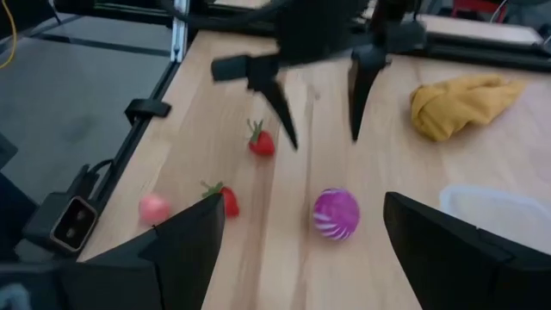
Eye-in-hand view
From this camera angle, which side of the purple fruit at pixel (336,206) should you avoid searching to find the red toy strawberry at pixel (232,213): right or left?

right

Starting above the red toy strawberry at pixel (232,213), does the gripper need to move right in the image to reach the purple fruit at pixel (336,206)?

yes

